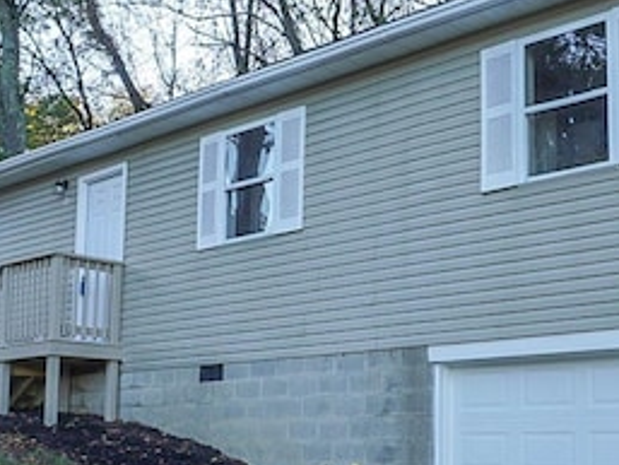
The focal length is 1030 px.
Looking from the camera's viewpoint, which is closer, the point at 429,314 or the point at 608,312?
the point at 608,312

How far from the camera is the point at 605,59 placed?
7.51m

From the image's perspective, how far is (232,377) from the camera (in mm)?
10121

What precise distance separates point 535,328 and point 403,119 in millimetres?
2391

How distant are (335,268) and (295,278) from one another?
543mm

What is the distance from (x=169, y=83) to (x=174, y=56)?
582mm

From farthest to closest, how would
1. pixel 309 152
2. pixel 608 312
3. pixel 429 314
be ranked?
pixel 309 152 > pixel 429 314 > pixel 608 312

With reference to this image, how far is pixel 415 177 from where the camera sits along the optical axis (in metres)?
8.69

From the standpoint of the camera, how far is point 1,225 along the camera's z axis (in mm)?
14358

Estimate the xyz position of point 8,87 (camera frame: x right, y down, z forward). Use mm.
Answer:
(-5095, -2444, 18930)

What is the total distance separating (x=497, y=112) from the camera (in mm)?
8086

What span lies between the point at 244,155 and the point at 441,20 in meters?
2.98

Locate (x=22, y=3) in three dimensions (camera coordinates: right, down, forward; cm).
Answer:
(-497, -400, 1953)

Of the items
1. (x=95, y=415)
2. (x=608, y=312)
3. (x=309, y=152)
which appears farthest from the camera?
(x=95, y=415)

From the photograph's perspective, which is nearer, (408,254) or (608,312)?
(608,312)

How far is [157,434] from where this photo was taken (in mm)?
10677

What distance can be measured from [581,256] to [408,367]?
186 cm

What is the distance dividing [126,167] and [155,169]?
22.6 inches

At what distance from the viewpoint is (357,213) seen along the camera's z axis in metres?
9.15

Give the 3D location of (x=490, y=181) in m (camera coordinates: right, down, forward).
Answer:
(1.42, -0.40, 8.01)

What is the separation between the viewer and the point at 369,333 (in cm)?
881

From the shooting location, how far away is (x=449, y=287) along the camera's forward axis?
8196mm

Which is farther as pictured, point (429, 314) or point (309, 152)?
point (309, 152)
